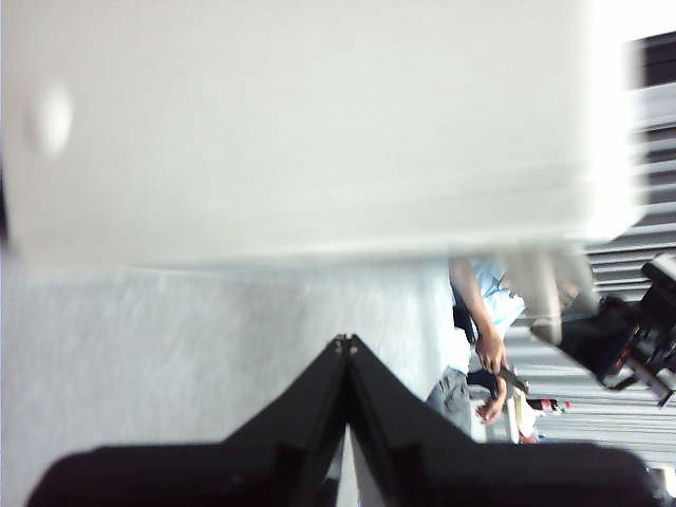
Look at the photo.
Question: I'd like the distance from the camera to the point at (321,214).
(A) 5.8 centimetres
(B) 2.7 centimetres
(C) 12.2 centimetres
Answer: (C) 12.2 centimetres

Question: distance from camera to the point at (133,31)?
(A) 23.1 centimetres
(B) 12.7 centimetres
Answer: (B) 12.7 centimetres

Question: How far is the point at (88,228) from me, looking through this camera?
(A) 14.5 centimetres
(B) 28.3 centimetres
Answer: (A) 14.5 centimetres

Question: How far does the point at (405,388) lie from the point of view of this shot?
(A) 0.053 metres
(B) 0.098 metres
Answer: (B) 0.098 metres

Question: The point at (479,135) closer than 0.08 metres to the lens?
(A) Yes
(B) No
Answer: (B) No

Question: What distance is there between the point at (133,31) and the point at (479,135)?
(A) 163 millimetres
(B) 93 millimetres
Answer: (B) 93 millimetres

